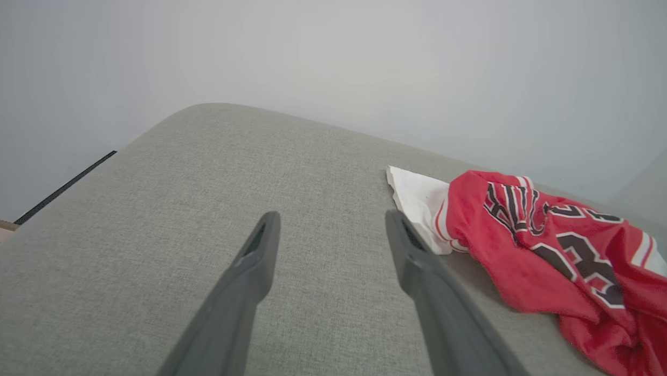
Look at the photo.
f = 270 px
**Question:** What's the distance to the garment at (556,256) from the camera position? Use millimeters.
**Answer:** Its depth is about 229 mm.

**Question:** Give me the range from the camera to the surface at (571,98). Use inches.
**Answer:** I'd say 20.8 in.

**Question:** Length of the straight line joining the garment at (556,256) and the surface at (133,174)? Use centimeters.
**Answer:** 42.8 cm

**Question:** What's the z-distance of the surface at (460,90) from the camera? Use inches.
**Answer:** 21.3 in or so.

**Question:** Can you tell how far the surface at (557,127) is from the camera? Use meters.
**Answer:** 0.570 m or so.

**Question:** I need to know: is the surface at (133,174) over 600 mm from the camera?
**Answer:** no

